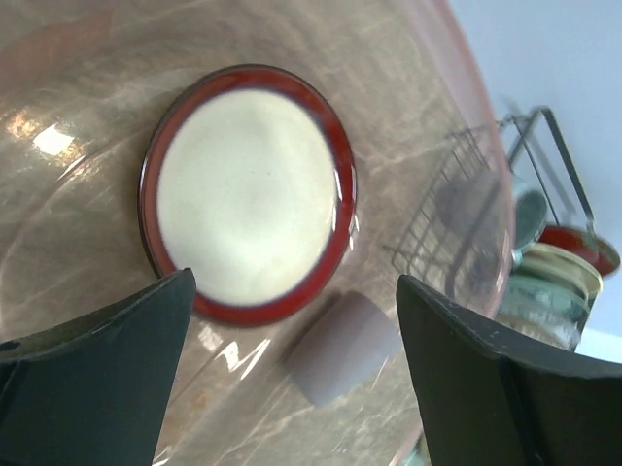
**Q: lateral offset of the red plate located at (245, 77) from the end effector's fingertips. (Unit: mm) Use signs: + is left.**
42

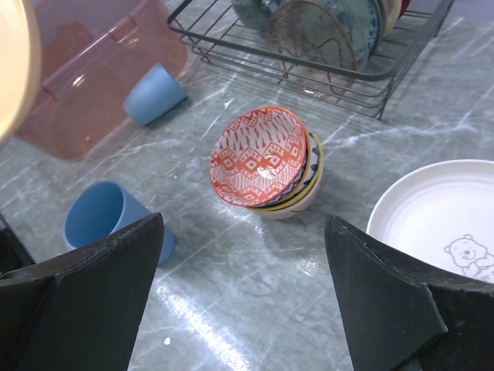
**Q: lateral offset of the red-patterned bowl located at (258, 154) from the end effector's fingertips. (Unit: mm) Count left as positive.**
-11

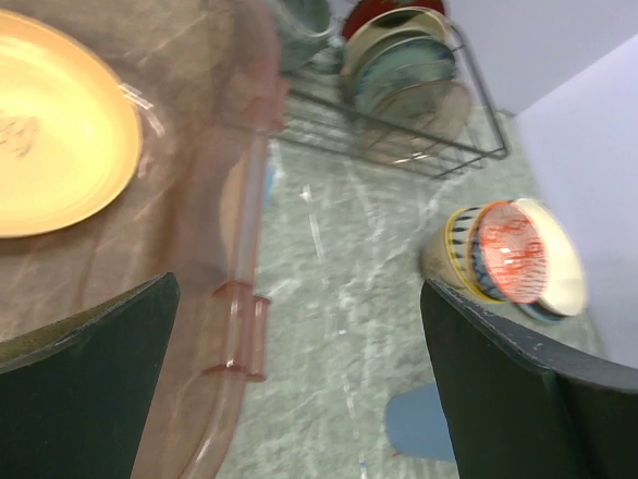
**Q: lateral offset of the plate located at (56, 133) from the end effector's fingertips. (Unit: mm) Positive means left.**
212

